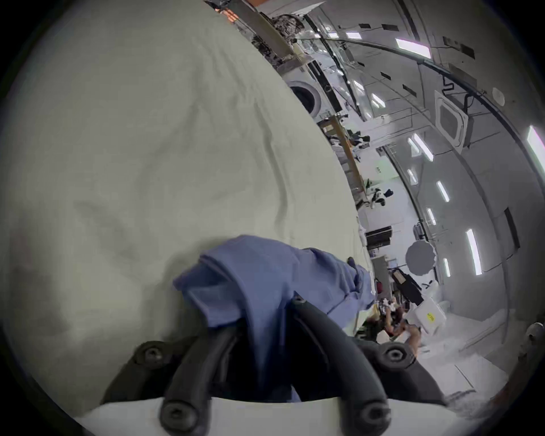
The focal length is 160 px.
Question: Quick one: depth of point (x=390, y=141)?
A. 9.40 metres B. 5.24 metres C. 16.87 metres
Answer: B. 5.24 metres

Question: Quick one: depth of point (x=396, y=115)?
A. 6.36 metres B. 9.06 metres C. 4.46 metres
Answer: C. 4.46 metres

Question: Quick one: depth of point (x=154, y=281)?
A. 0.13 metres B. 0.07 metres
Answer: B. 0.07 metres

